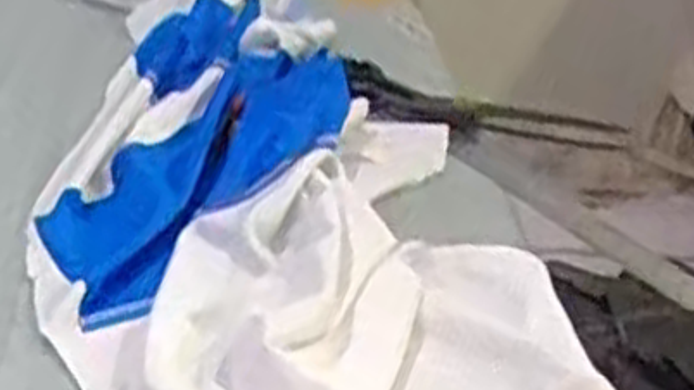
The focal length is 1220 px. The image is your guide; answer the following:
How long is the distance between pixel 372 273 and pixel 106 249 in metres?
0.139

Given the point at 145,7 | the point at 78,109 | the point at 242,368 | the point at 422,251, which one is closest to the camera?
the point at 242,368

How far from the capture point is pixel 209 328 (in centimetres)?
57.7

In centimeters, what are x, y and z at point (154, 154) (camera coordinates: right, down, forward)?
(-11.5, -2.4, 74.4)

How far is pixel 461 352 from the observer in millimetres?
588

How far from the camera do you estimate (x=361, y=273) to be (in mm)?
615

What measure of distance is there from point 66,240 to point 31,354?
105 mm

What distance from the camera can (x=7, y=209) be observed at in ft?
2.222

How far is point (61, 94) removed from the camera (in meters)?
0.826

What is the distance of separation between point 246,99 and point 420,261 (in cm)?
21.4

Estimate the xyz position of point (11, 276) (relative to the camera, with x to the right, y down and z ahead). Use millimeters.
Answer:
(-166, 41, 620)

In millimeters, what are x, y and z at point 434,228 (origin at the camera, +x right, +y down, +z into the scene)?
(49, 19, 689)

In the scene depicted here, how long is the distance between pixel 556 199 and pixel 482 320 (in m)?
1.182

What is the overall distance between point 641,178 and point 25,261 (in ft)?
5.406

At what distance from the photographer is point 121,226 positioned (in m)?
0.664

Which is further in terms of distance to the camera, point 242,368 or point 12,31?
point 12,31

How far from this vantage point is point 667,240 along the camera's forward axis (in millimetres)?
1940

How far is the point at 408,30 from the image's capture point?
1.046 m

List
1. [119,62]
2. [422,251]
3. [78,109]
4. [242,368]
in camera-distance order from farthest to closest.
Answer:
1. [119,62]
2. [78,109]
3. [422,251]
4. [242,368]

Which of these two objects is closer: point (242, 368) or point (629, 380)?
point (242, 368)

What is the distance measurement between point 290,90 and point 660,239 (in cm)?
123.8

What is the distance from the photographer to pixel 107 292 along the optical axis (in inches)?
23.83

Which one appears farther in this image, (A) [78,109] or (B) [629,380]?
(B) [629,380]
